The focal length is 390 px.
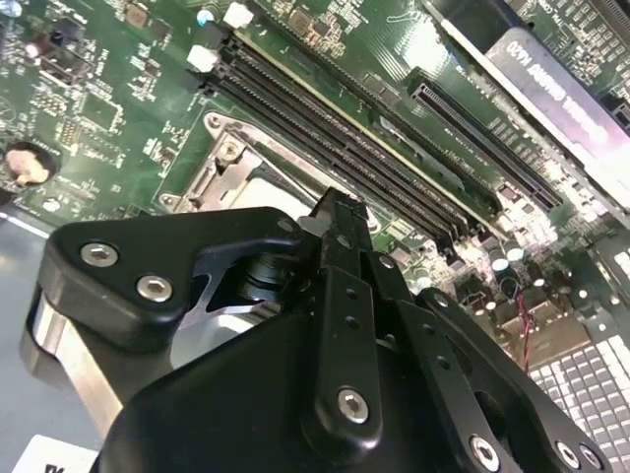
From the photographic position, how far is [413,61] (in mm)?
155

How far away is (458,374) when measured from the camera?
0.083 m

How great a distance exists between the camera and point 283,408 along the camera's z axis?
0.217 ft

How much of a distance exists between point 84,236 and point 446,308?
0.319 ft

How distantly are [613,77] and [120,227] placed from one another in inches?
7.19

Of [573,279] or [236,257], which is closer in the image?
[236,257]

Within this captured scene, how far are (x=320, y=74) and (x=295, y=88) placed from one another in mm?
12

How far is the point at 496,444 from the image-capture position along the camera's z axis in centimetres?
6.9

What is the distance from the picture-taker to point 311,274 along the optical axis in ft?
0.368

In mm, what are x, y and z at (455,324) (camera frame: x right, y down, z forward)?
(41, 26, 111)

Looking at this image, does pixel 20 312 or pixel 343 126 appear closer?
pixel 343 126

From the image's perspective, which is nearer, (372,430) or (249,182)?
(372,430)

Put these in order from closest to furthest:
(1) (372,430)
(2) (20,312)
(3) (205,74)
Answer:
(1) (372,430) → (3) (205,74) → (2) (20,312)

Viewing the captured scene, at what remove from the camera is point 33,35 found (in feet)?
0.529

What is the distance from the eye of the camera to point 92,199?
0.706 ft

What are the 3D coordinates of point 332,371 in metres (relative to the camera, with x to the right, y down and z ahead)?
(0.003, 0.024, 0.069)

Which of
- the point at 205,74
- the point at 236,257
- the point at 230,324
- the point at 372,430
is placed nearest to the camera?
the point at 372,430

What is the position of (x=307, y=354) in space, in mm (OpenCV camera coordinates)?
(-1, 24, 78)

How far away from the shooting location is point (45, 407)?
0.178m

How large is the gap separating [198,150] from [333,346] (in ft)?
0.469

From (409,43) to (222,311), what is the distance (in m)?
0.122

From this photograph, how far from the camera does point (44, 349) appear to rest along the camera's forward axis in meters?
0.078
